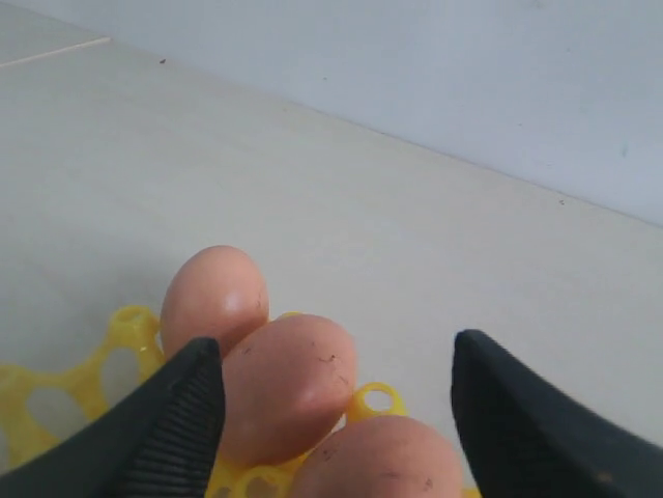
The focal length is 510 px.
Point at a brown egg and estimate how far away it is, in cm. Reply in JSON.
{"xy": [291, 374], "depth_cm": 16.1}
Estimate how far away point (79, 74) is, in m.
0.552
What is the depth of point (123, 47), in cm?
62.8
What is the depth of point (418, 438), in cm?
14.6
